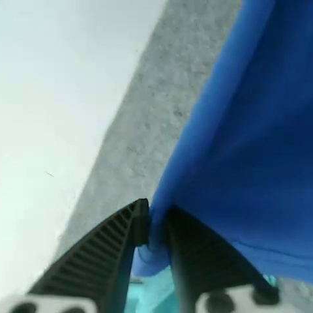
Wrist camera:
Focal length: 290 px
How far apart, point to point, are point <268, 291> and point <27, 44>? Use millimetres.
285 millimetres.
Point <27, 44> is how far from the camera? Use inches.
10.9 inches.
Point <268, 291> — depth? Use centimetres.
7.6 centimetres.
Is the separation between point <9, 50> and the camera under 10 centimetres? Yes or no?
No.
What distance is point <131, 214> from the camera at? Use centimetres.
12.2 centimetres.
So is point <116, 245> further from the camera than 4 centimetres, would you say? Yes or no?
Yes.
